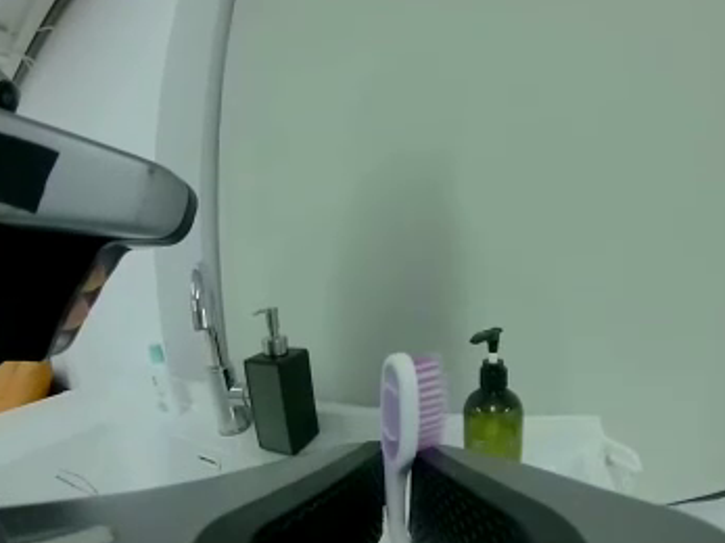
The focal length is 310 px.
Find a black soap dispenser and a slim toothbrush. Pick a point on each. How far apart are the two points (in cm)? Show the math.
Black soap dispenser: at (283, 372), depth ≈ 36.7 cm
Slim toothbrush: at (412, 379), depth ≈ 9.7 cm
Offset across the image ≈ 16.7 cm
Depth offset = 36.7 - 9.7 = 27.0 cm
Total distance = sqrt(offset across the image^2 + depth offset^2) = sqrt(16.7^2 + 27.0^2) = 31.7 cm
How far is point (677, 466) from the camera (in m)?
0.48
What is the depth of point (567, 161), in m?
0.48
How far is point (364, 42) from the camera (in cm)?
54.6
